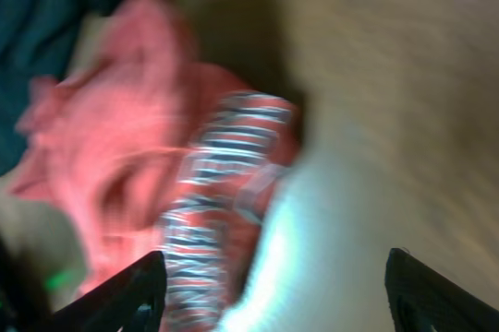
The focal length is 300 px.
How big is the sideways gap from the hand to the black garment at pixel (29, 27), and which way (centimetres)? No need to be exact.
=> 27 cm left, more or less.
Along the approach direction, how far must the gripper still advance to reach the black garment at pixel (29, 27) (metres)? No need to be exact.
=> Around 0.28 m forward.
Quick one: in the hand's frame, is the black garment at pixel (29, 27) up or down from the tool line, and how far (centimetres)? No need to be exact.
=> You'd move 7 cm up.
